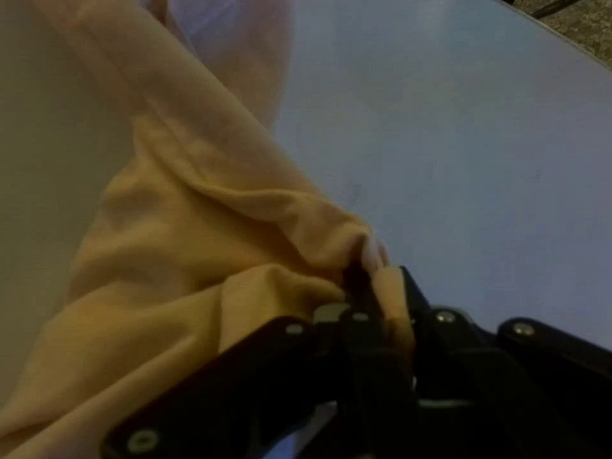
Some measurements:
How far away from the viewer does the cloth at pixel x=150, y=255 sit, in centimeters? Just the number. 17.0
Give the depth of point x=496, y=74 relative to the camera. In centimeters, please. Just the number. 23.2
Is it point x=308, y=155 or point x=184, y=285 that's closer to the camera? point x=184, y=285
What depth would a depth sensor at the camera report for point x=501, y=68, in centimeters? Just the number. 23.2
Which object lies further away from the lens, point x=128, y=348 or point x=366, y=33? point x=366, y=33
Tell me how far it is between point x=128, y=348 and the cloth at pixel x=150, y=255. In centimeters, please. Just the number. 3.4
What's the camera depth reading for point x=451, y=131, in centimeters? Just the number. 23.0
